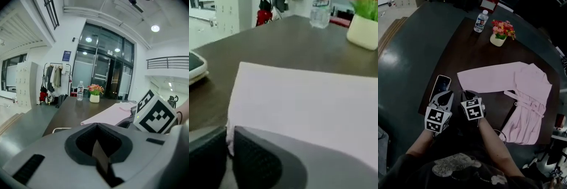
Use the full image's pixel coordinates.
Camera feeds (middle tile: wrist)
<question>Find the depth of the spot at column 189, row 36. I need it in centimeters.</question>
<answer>around 257.1 cm</answer>
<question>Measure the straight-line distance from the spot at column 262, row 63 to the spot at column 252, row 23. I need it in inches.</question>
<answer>around 117.6 in</answer>
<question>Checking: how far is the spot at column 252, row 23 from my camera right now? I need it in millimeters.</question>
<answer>around 2655 mm</answer>
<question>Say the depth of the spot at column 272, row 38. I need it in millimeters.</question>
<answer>around 313 mm</answer>
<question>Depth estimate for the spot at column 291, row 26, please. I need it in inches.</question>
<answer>around 16.2 in</answer>
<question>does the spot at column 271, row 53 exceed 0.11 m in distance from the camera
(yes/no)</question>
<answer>yes</answer>
